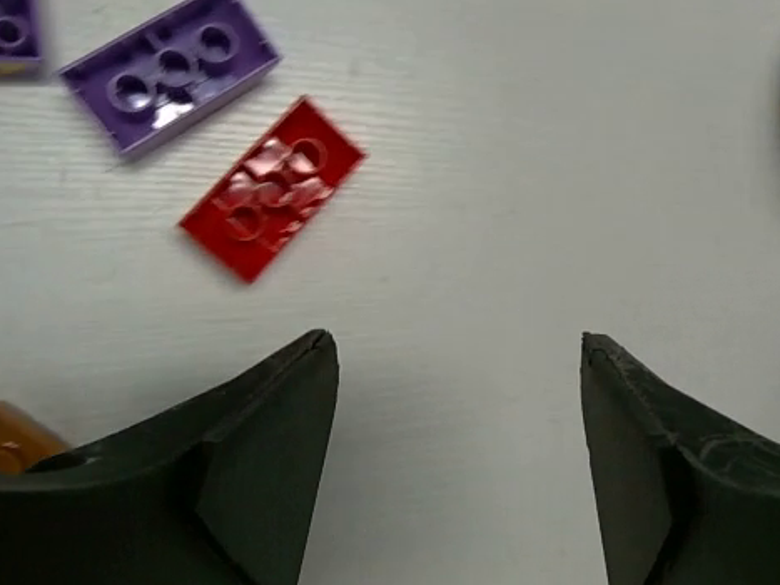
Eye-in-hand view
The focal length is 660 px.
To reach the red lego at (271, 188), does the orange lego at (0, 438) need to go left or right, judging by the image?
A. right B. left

A

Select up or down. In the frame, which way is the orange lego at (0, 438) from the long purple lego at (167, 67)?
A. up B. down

B

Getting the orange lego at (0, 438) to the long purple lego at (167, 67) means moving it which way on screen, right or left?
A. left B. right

B

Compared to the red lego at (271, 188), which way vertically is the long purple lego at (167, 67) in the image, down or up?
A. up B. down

A

